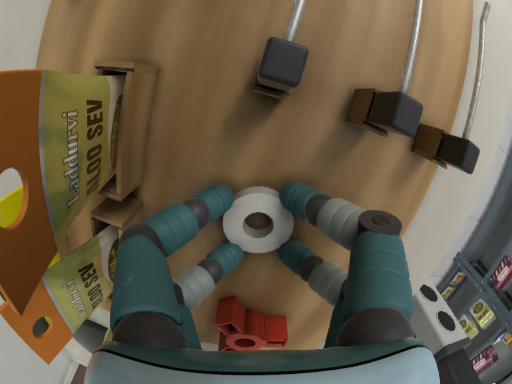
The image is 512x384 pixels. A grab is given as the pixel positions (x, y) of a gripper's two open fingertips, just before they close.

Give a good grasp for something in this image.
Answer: [[317, 77], [412, 142]]

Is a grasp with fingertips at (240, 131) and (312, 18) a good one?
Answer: No

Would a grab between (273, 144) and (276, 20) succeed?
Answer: No

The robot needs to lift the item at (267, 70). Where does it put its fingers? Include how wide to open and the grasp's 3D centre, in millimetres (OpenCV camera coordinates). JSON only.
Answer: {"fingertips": [[235, 65], [316, 81]], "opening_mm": 37, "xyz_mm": [9, -53, 88]}

